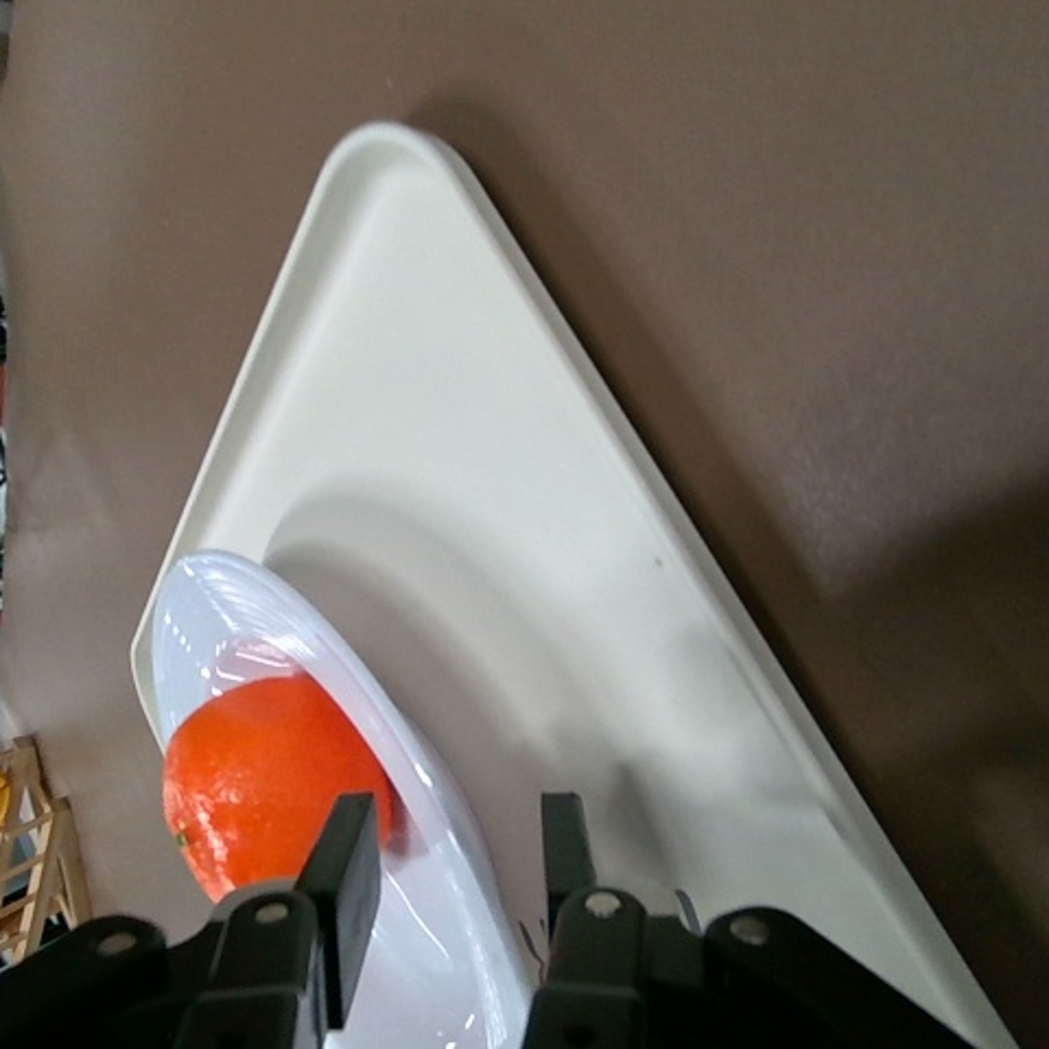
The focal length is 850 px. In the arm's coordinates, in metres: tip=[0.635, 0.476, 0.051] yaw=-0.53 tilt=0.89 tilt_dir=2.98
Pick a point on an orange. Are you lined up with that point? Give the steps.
Orange: at (256, 770)
Spot straight below the gripper: (613, 739)
Gap right in the image ≈ -0.093 m
Gap up in the image ≈ -0.038 m
Image right, in the arm's axes = (cos(yaw), sin(yaw)) = (cos(-0.53), sin(-0.53)) = (0.863, -0.506)
Image up, in the arm's axes = (-sin(yaw), cos(yaw)) = (0.506, 0.863)
Move = gap right · image right + gap up · image up = -0.093 · (0.863, -0.506) + (-0.038) · (0.506, 0.863) = (-0.099, 0.014) m
New position = tip + move = (0.635, 0.476) + (-0.099, 0.014) = (0.536, 0.490) m
Length of the move = √((-0.099)² + 0.014²) = 0.100 m
Lined up (within 0.02 m)? 0.100 ≥ 0.02, so no
